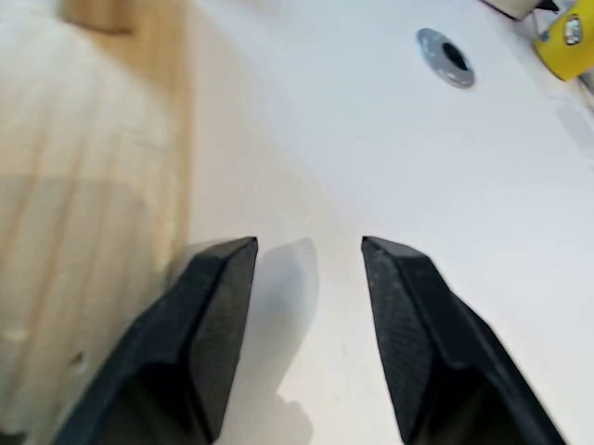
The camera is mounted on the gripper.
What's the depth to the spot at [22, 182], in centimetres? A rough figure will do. It's about 8 centimetres away.
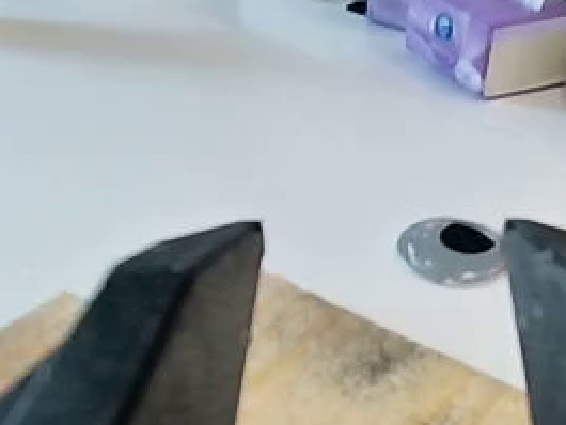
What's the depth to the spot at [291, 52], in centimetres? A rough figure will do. It's about 58 centimetres away.
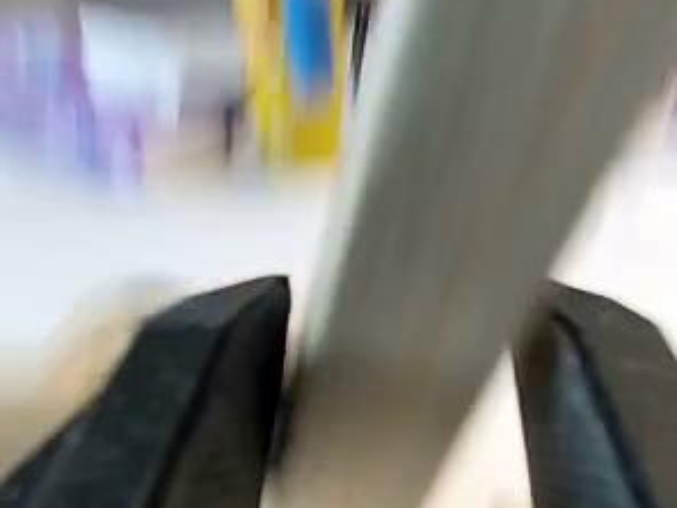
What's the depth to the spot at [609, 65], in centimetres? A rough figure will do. It's about 6 centimetres away.
